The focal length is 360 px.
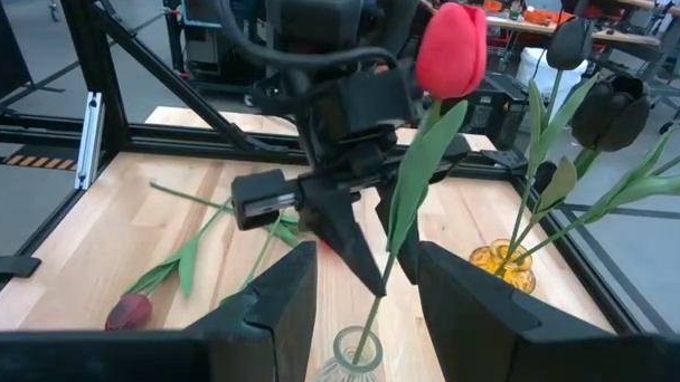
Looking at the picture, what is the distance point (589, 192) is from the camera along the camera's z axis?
2356 mm

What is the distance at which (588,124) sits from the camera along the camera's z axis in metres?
0.22

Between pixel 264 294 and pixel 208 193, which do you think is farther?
pixel 208 193

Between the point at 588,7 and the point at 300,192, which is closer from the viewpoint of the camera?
the point at 300,192

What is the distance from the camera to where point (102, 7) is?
49.0cm

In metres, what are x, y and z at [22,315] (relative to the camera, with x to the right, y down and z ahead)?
(-0.332, 0.131, 0.369)

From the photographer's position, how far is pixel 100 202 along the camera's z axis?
0.52 m

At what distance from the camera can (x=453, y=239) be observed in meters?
0.55

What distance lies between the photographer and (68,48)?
3.10 m

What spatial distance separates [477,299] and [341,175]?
184 mm

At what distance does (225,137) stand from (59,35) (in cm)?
384.0

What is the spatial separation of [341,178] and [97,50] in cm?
49.2

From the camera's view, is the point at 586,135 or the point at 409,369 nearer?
the point at 586,135

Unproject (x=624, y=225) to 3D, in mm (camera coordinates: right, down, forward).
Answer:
(1672, 201, 2123)

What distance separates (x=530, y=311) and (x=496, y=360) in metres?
0.01

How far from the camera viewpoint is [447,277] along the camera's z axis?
8.3 centimetres

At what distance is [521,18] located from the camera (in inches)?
111.59
